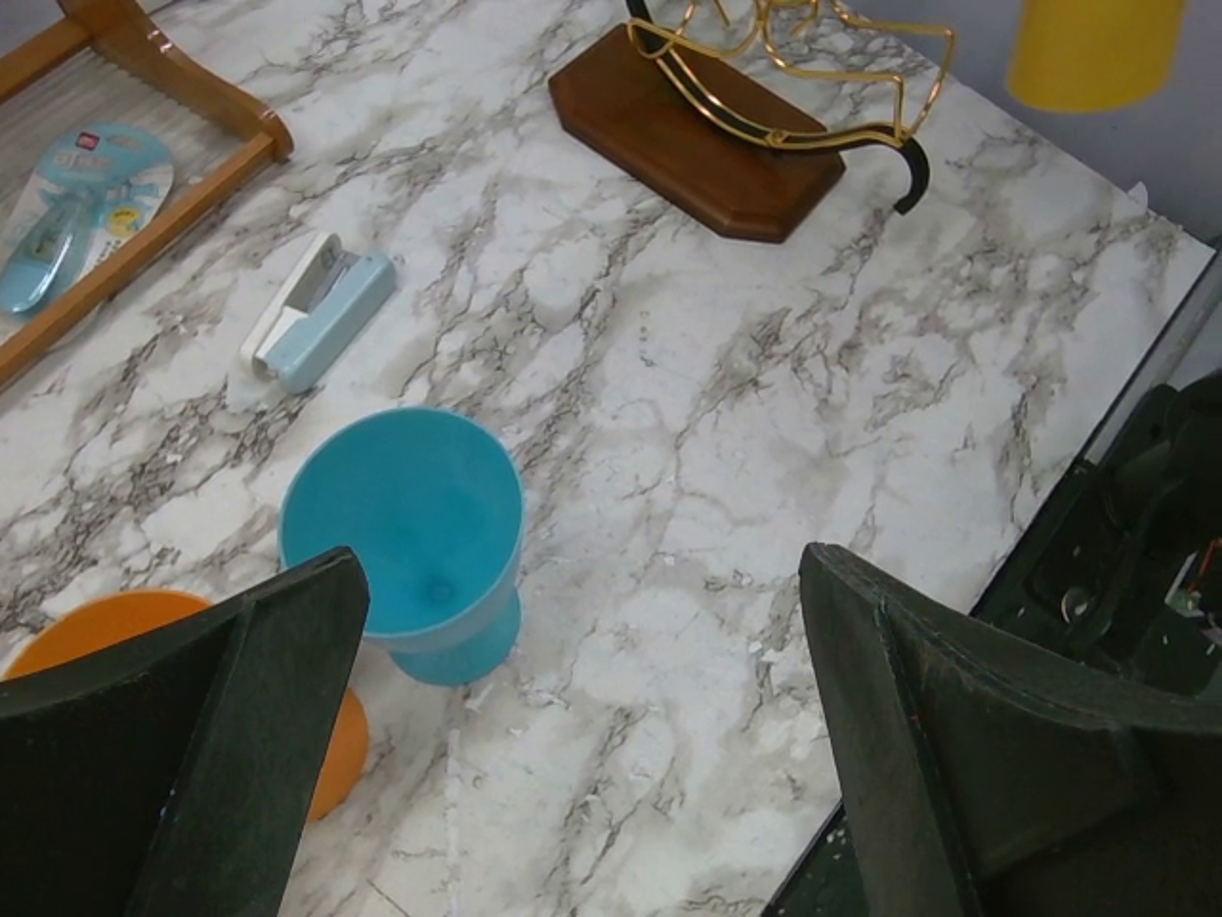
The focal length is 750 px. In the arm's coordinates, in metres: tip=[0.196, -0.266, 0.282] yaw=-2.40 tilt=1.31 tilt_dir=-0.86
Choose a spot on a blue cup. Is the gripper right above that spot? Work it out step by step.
Blue cup: at (413, 486)
Where the gripper would land: (553, 719)
Gap right in the picture ≈ -0.061 m
Gap up in the picture ≈ 0.074 m
Picture right, in the arm's axes = (cos(yaw), sin(yaw)) = (cos(-2.40), sin(-2.40)) = (-0.737, -0.675)
Picture up, in the arm's axes = (-sin(yaw), cos(yaw)) = (0.675, -0.737)
Move = gap right * picture right + gap up * picture up = -0.061 * (-0.737, -0.675) + 0.074 * (0.675, -0.737) = (0.095, -0.013) m
Target = tip + move = (0.196, -0.266) + (0.095, -0.013) = (0.291, -0.279) m
Distance to move = sqrt(0.095^2 + (-0.013)^2) = 0.096 m
Lined up (within 0.02 m)? 0.096 >= 0.02, so no
